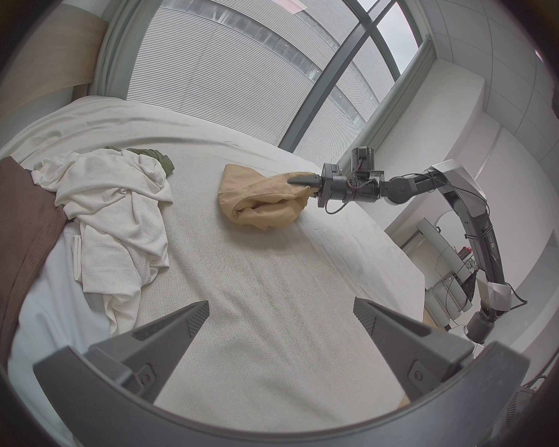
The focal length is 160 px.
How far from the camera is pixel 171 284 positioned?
151 mm

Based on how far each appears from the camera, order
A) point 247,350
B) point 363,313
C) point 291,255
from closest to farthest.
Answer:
1. point 363,313
2. point 247,350
3. point 291,255

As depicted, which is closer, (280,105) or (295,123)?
(280,105)

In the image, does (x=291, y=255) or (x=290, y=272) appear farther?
(x=291, y=255)

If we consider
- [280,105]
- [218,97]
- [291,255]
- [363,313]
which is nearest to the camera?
[363,313]

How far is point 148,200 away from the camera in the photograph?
16.9 centimetres

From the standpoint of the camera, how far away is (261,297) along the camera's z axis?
0.20 meters

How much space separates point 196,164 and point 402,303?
0.73m

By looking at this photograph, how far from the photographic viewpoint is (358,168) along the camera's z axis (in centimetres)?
31.5

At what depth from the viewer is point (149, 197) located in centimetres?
17.9

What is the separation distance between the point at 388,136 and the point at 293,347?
2.33 metres

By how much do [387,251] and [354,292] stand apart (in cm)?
48.7

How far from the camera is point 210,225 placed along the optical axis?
0.813 ft

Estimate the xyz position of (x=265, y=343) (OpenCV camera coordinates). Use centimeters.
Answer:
(-1.6, 14.3, 15.6)

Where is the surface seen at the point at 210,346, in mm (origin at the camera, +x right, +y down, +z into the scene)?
(-71, 128, 125)

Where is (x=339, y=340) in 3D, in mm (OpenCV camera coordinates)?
(98, 187, 203)

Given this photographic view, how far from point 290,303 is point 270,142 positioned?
56.00 inches

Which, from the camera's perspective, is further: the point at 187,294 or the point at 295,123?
the point at 295,123

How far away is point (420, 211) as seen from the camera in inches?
71.21

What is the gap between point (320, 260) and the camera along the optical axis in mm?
337

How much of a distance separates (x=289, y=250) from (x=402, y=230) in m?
2.52

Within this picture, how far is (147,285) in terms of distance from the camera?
0.13m

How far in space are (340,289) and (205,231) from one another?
0.933ft
